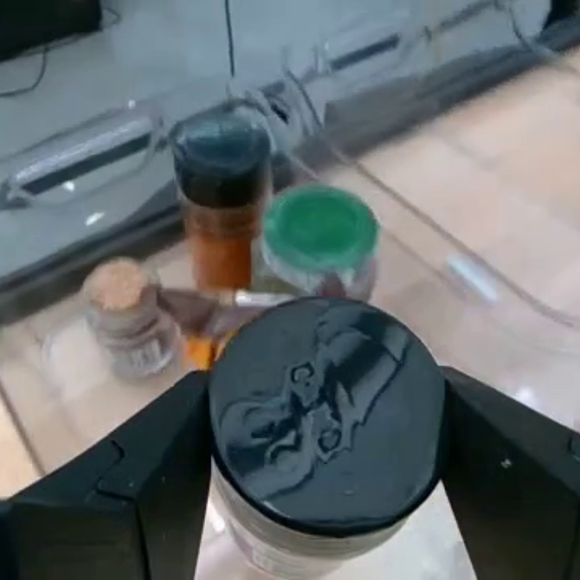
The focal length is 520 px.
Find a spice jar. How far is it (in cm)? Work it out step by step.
Location: (324, 422)
Edges: (215, 443), (442, 429)
Span in the image = √((442 − 215)² + (443 − 429)²) = 227 px
Actual span ≈ 3.9 cm
Depth = focal length × actual span ÷ span in the image = 520 × 3.9 ÷ 227 = 8.9 cm
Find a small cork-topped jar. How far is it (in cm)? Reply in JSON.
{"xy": [131, 314], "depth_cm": 24.2}
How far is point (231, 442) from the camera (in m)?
0.086
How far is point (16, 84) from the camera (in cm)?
190.3
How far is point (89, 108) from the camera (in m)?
1.821
